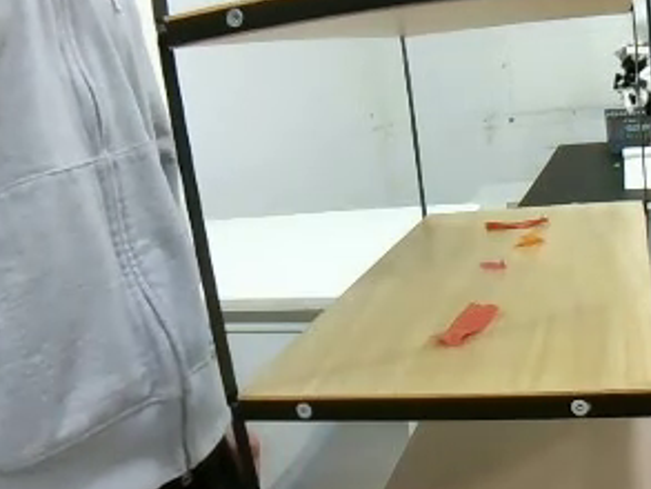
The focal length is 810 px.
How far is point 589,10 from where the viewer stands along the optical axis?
0.34m

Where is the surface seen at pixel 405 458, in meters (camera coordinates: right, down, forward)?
(0.063, 0.171, 0.624)

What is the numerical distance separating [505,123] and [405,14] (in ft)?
10.93

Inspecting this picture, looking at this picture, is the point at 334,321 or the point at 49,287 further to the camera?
the point at 49,287

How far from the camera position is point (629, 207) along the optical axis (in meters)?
0.64

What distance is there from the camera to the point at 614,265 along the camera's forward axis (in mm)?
495

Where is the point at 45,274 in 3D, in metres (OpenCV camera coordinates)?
(-0.198, 0.018, 0.546)

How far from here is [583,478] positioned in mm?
545

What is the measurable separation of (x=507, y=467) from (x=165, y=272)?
315 mm

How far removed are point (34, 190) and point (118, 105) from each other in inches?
4.97

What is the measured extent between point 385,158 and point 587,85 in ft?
3.22

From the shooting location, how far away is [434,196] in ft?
12.22

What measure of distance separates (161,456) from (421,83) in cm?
316.8

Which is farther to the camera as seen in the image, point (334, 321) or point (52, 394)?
point (52, 394)

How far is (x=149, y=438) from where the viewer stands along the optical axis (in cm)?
61.5

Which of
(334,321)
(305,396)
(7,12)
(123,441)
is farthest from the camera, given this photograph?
(123,441)

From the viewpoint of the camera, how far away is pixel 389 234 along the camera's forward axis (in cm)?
141.9

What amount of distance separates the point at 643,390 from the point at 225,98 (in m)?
2.11

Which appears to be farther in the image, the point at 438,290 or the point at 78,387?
the point at 78,387

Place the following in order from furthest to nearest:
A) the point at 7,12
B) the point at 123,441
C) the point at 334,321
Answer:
1. the point at 123,441
2. the point at 7,12
3. the point at 334,321

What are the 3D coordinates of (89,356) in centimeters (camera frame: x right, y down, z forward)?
(-17.5, 8.0, 57.3)

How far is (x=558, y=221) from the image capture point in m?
0.64

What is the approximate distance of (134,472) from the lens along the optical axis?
60.1 cm
